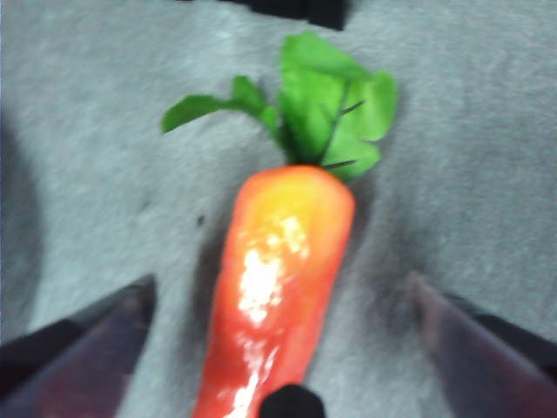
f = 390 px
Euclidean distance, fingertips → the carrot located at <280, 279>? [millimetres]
15 mm
